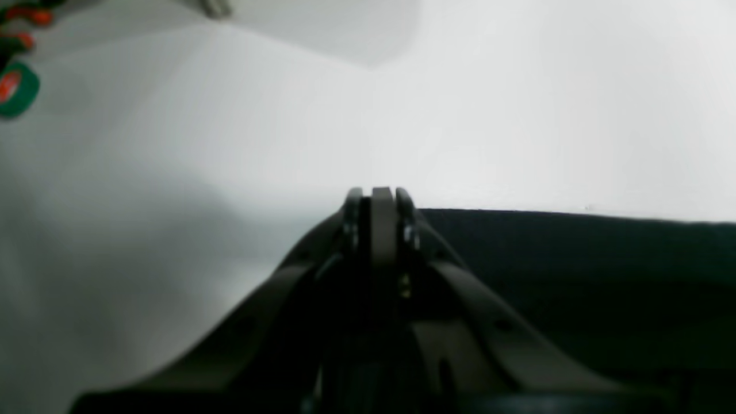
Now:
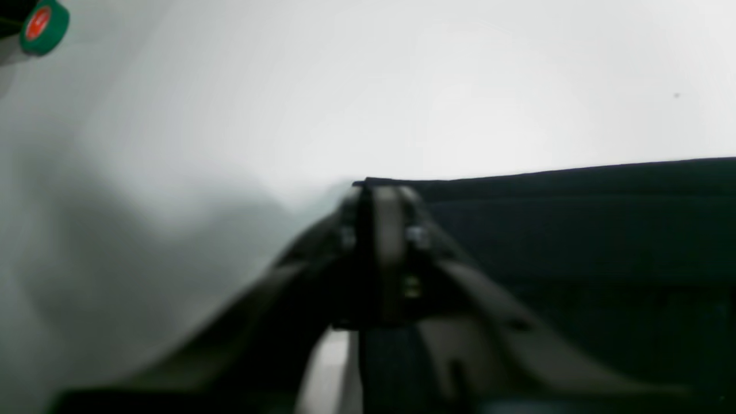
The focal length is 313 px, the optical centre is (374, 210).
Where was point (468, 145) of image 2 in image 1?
hidden
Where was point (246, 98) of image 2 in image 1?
[211, 177]
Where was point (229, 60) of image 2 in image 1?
[197, 140]
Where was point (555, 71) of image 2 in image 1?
[489, 173]
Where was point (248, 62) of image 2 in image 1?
[217, 144]
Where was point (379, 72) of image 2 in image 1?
[341, 163]
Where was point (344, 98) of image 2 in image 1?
[307, 183]
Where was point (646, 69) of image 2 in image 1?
[558, 177]
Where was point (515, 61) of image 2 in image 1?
[457, 163]
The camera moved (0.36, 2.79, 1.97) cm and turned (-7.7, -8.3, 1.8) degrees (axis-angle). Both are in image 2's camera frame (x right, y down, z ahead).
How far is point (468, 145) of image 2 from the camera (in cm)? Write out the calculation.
In image 1: hidden, so can't triangulate
Depth ≈ 21.0 cm
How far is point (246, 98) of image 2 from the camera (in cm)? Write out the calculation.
In image 1: (211, 177)
Lens distortion: small
With the camera's turn undone = (211, 177) rotated by (7.7, 8.3, -1.8) degrees = (261, 141)
Shift in y = 141 − 98 = 43 px
Pixels from centre = 141 − 210 = -69 px
Depth = (focal length × move down − pixels from centre × move ahead) ÷ shift = (313 × 2.79 − (-69) × 1.97) ÷ 43 = (873.27 − (-135.93)) ÷ 43 = 1009.2 ÷ 43 = 23.5 cm
